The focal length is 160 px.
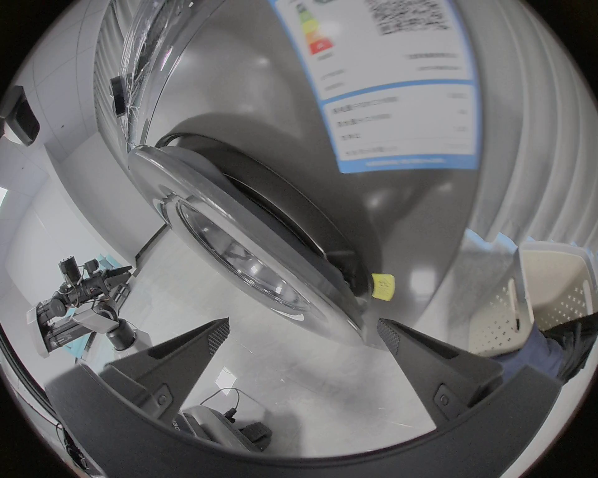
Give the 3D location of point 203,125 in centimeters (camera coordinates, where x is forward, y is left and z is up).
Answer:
(9.5, 7.2, 8.5)

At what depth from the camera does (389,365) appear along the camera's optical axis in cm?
40.1

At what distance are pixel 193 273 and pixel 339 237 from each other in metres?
1.452

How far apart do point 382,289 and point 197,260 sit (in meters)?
1.568

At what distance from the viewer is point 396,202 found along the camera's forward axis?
78 mm

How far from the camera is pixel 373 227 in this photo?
99mm

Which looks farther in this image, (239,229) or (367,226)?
(367,226)

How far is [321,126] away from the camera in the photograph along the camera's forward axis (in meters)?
0.067

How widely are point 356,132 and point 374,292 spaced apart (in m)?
0.154

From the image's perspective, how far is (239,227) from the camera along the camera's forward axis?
8.0 centimetres

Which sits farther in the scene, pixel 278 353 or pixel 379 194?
pixel 278 353

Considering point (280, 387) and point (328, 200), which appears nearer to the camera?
point (328, 200)

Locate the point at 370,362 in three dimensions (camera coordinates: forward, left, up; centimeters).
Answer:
(43.3, -23.6, -41.4)

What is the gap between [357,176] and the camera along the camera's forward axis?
3.11 inches

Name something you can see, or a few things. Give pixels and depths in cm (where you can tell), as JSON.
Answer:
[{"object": "basket", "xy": [551, 289]}, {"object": "yellow tag", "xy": [383, 287], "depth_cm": 14.5}, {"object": "navy garment", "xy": [529, 361]}]

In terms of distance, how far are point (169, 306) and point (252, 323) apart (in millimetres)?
893

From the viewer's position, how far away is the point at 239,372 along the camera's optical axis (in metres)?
0.553

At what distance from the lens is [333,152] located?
0.247 feet
